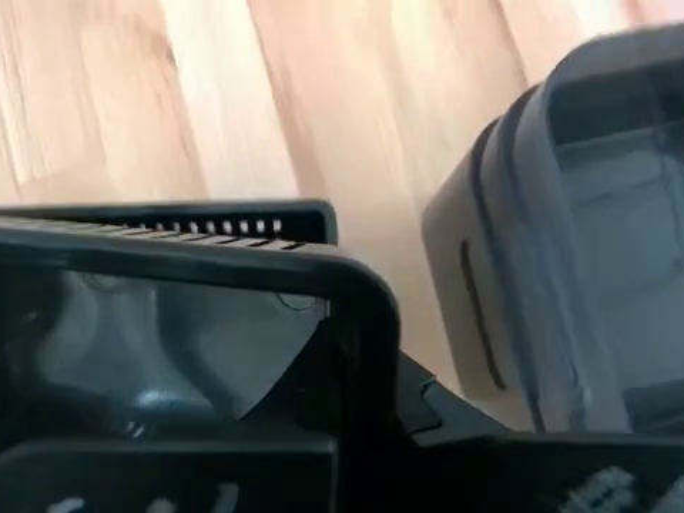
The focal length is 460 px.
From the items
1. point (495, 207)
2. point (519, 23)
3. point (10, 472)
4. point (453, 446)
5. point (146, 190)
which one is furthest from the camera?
point (519, 23)

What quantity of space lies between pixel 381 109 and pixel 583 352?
0.518ft

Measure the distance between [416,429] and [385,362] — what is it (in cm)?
1.9

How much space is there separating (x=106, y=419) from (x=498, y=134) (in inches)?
7.22

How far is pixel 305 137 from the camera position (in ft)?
0.777

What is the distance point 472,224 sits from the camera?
0.617 ft

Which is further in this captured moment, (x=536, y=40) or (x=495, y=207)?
(x=536, y=40)

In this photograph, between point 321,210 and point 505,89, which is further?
point 505,89

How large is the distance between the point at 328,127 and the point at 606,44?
0.131 m

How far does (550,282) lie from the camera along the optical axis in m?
0.141

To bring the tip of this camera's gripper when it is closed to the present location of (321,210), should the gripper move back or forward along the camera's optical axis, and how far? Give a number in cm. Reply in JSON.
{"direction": "forward", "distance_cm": 6.1}

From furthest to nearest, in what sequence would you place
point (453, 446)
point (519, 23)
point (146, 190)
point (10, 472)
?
point (519, 23)
point (146, 190)
point (453, 446)
point (10, 472)

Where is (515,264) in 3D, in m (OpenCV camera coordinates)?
(0.057, 0.003, 0.159)

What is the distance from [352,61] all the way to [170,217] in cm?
13.7

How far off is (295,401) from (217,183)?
0.178m

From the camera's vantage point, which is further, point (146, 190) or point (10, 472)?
point (146, 190)

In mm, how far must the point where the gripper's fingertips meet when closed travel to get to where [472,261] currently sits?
104

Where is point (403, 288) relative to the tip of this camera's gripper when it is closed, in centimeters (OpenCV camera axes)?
(2.9, -0.3, 12.5)

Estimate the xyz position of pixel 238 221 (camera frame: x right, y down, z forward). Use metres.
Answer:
(-0.039, -0.013, 0.171)

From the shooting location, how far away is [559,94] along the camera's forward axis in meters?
0.151

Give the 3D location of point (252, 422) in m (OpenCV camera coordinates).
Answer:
(-0.012, 0.022, 0.061)

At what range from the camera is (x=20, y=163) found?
0.700 feet

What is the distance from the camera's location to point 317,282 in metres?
0.076

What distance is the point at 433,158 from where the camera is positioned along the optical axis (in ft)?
0.807

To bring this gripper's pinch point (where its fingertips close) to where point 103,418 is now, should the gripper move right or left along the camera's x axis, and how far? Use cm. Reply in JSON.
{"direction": "left", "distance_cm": 9.8}

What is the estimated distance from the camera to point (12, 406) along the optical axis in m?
0.171

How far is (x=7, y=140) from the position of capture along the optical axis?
21.4 centimetres
